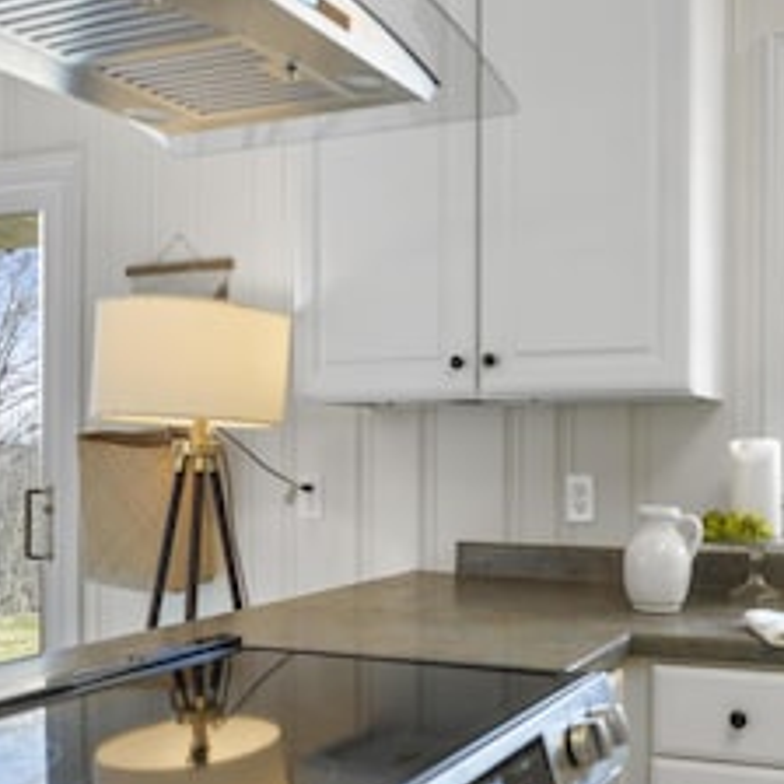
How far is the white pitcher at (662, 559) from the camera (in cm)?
197.6
